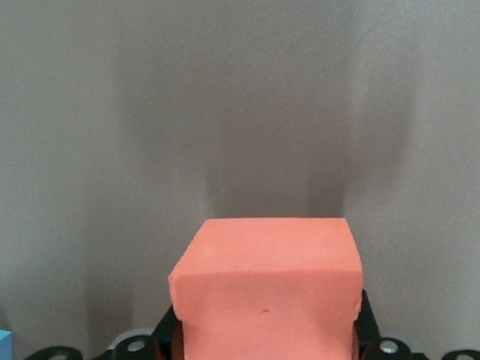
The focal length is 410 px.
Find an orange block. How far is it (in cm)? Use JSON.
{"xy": [266, 290], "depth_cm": 12.8}
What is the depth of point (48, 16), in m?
0.207
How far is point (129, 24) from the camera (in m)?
0.204
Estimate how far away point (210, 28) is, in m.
0.201
